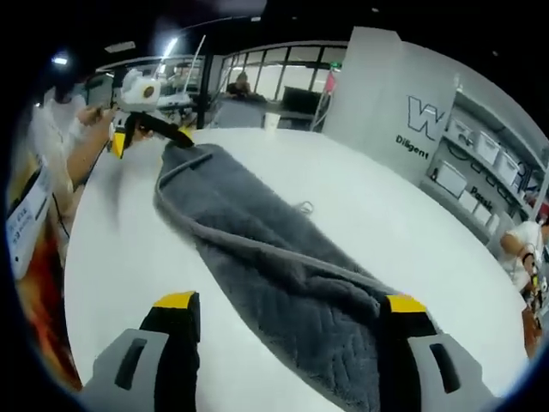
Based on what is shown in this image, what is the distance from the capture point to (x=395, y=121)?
1.937m

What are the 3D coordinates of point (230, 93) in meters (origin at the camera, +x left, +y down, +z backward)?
(0.953, -2.142, -2.605)

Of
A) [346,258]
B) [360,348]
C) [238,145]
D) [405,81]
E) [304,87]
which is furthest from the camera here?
[304,87]

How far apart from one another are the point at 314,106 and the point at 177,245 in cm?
328.0

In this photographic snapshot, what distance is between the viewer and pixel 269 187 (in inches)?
14.10

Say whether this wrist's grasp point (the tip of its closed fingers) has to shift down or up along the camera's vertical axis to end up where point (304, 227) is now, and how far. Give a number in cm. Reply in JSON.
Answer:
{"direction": "up", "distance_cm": 3.5}

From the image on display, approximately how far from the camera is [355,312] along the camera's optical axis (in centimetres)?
16.1

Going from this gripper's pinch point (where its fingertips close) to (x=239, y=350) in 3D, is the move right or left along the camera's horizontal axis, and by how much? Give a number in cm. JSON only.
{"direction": "left", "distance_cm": 5.0}

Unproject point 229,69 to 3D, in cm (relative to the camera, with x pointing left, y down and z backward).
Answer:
(185.9, -492.9, -452.0)

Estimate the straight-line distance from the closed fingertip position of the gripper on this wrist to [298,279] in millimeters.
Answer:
46

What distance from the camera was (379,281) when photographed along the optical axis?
22.2 cm

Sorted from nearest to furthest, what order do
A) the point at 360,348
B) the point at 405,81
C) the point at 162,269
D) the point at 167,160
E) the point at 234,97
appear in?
the point at 360,348 → the point at 162,269 → the point at 167,160 → the point at 405,81 → the point at 234,97

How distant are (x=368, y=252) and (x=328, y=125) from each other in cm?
273.6

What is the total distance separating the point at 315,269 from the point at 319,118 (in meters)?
2.817

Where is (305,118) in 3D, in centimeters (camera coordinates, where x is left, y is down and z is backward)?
(-33.7, -148.0, -254.6)

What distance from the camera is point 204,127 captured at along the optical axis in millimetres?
702

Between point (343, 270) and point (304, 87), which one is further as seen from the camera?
point (304, 87)

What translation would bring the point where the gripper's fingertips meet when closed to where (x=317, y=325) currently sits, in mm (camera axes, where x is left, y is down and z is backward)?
(-22, 56, -28)

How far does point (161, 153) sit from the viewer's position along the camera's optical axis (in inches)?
15.44

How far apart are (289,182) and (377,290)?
0.958ft

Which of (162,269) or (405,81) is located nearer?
(162,269)

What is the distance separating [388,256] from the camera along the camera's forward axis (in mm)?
274

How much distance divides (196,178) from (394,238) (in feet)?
1.330

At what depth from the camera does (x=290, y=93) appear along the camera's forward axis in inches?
125.38

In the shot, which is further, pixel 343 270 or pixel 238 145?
pixel 238 145

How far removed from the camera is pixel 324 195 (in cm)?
38.9

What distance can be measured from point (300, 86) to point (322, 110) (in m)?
1.583
